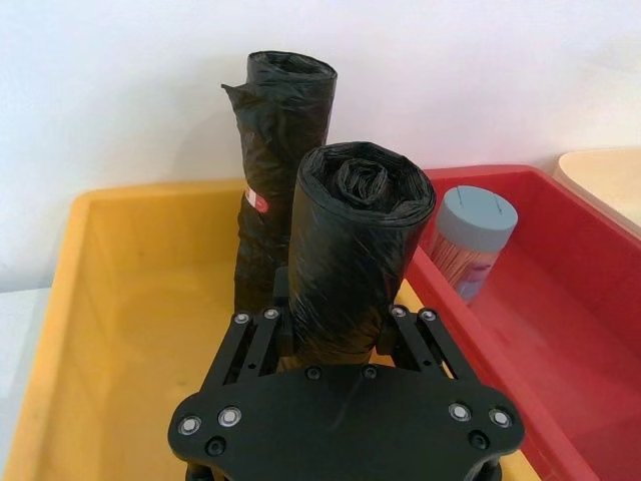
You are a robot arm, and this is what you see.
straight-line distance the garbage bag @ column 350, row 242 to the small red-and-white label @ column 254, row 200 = 0.125 metres
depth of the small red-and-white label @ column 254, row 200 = 0.227 metres
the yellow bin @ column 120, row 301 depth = 0.274 metres
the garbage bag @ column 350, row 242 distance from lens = 0.113 metres
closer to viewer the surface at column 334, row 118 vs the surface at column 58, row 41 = the surface at column 58, row 41
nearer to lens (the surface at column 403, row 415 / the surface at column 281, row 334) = the surface at column 403, row 415
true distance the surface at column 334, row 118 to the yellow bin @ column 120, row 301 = 0.198 metres
